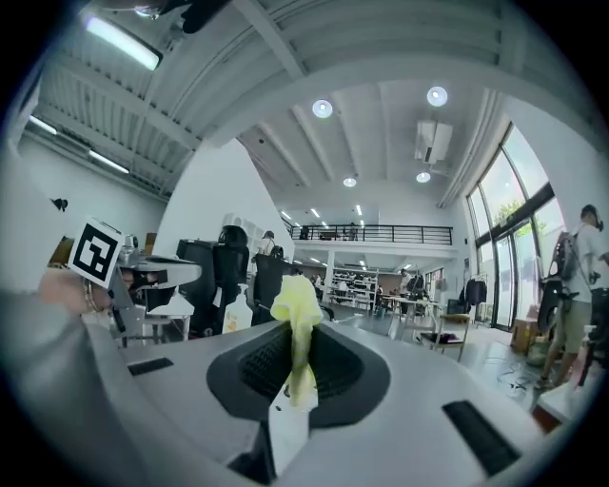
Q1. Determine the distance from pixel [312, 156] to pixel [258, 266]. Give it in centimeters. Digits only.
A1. 609.4

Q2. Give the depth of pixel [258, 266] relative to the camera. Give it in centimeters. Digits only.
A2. 98.8

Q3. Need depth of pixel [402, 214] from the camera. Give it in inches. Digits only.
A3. 212.5

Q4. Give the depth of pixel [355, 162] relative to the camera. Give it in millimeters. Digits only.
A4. 5154

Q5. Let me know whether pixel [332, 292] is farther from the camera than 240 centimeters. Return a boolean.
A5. True

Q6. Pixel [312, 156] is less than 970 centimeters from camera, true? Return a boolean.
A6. True

